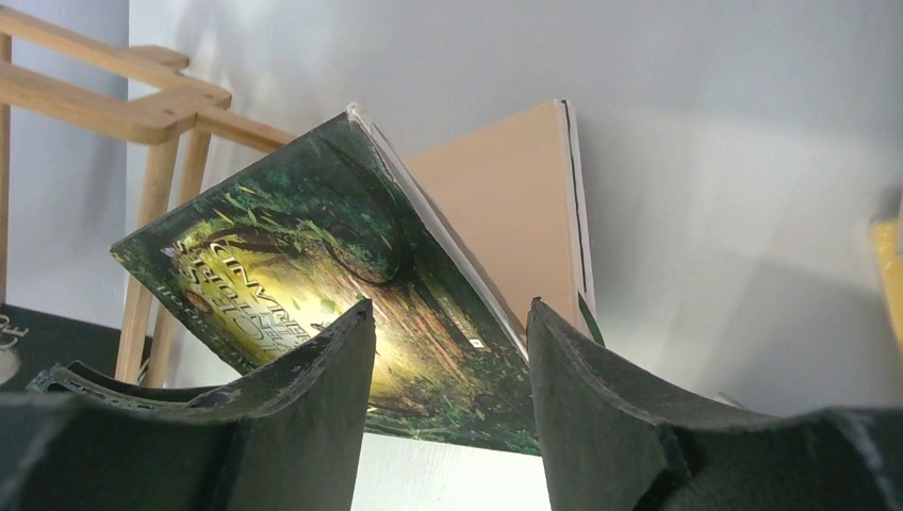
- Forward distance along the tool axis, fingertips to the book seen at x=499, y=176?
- Approximately 8.9 cm
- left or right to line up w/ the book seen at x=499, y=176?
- Right
